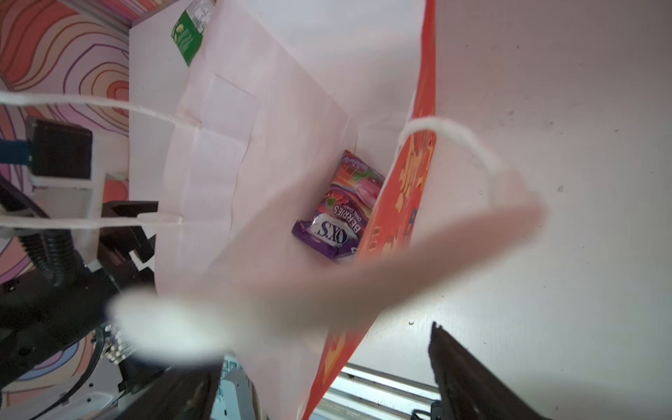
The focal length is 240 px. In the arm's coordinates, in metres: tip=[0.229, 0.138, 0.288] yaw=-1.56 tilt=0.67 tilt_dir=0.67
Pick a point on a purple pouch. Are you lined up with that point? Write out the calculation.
Purple pouch: pixel (338, 211)
Spot straight below the gripper: (402, 253)
Error right in the image ≈ -0.063 m
Error up in the image ≈ 0.057 m
Image right, in the arm's axes = (cos(yaw), sin(yaw)) = (cos(-1.56), sin(-1.56)) = (0.011, -1.000)
Image up, in the arm's axes = (-sin(yaw), cos(yaw)) = (1.000, 0.011)
Move = error right × image right + error up × image up = -0.063 × (0.011, -1.000) + 0.057 × (1.000, 0.011) = (0.056, 0.064) m
Goal = tip + move = (0.229, 0.138) + (0.056, 0.064) = (0.285, 0.202) m
Length of the move = √(0.056² + 0.064²) = 0.085 m
Lined up (within 0.02 m)? 0.085 ≥ 0.02, so no
